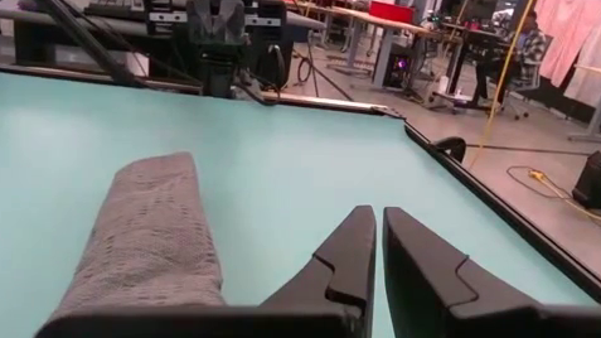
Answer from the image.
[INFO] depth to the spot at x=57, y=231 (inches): 13.7
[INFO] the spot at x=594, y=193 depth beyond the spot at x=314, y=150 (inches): 65.0
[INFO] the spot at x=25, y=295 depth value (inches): 11.2
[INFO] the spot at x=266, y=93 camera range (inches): 31.7
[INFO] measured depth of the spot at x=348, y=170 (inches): 22.2
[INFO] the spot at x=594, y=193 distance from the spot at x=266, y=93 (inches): 93.2
